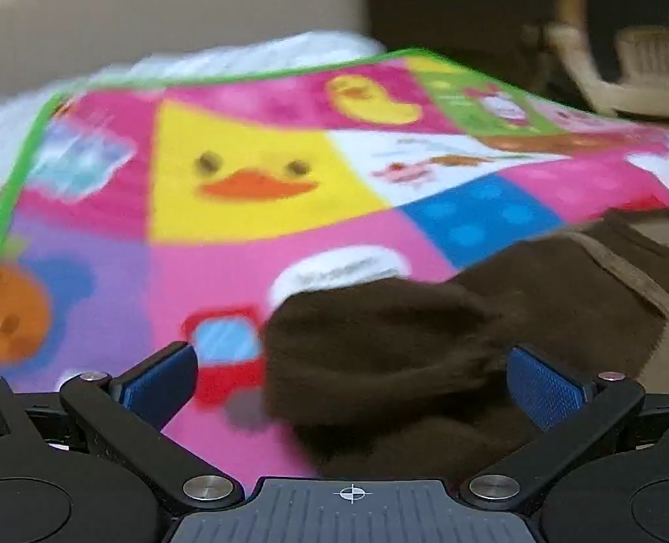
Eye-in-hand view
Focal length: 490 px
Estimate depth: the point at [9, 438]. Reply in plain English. Somewhere near 0.066 m.
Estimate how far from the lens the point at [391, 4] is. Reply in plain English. Estimated at 1.150 m.
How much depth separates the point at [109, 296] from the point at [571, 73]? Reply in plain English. Approximately 0.527 m.
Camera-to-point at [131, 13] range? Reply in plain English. That's 1.018 m.
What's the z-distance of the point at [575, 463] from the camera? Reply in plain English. 0.068 m or so.
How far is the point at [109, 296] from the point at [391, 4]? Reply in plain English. I get 1.192 m.
